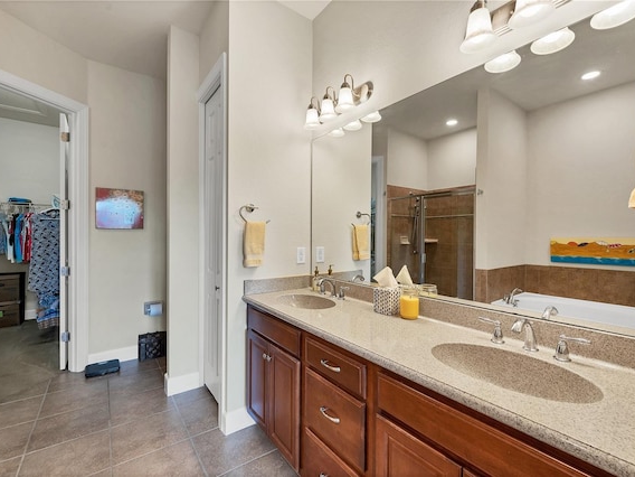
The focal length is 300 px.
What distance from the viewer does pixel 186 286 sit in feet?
8.51

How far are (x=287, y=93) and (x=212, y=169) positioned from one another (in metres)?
0.87

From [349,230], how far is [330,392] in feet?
3.65

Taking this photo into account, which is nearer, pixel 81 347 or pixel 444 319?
pixel 444 319

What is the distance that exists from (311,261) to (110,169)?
2.29 m

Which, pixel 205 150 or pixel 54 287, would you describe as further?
pixel 54 287

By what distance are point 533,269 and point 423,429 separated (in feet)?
2.60

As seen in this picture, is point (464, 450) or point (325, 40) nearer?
point (464, 450)

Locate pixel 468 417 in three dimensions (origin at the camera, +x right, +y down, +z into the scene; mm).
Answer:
(412, 484, 796)

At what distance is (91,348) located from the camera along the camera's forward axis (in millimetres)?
2957

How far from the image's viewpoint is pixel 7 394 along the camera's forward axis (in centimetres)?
242

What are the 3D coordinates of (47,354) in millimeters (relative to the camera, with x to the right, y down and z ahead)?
(-2851, 1224, 3215)

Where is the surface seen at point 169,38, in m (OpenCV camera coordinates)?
(-1.23, -1.66, 2.50)

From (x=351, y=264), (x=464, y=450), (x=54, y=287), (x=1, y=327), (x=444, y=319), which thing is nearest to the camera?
(x=464, y=450)

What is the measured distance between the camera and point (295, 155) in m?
2.30

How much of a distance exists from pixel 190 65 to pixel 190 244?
5.05 feet

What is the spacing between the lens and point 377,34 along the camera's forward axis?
6.00 ft

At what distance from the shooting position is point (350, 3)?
6.62 feet

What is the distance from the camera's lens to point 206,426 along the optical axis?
2.08m

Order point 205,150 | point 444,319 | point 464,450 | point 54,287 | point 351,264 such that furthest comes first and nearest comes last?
point 54,287 → point 205,150 → point 351,264 → point 444,319 → point 464,450

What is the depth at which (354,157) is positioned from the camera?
211 cm

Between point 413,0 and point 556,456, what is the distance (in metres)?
2.01

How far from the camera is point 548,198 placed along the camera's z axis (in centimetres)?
115
